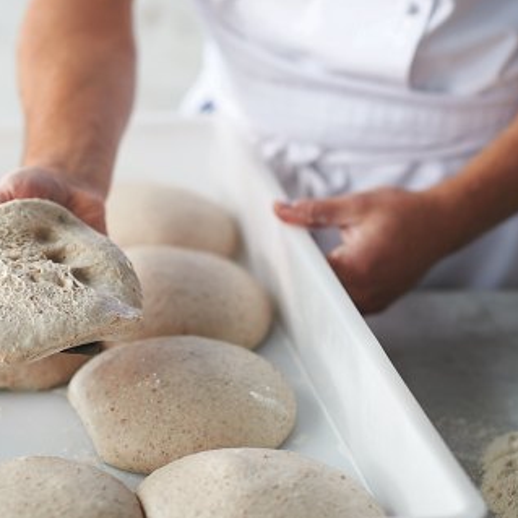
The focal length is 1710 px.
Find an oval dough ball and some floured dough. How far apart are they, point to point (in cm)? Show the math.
Oval dough ball: at (179, 401), depth ≈ 118.2 cm
Floured dough: at (15, 284), depth ≈ 110.0 cm
Gap across the image ≈ 13.5 cm
Depth gap = 118.2 - 110.0 = 8.2 cm
Straight-line distance = sqrt(gap across the image^2 + depth gap^2) = sqrt(13.5^2 + 8.2^2) = 15.8 cm
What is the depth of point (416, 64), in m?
1.451
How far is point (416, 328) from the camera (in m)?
1.417
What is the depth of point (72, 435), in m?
1.204
